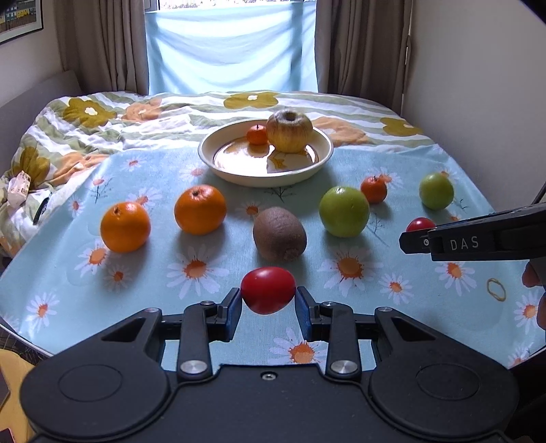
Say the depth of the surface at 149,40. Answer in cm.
It's roughly 115.1cm from the lens.
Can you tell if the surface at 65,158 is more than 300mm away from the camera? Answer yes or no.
yes
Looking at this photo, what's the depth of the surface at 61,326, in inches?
Looks like 7.4in.
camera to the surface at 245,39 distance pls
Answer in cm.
122.7cm.
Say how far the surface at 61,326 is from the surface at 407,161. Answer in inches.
It comes to 22.2in.
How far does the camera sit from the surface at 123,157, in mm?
Somewhere near 415mm.
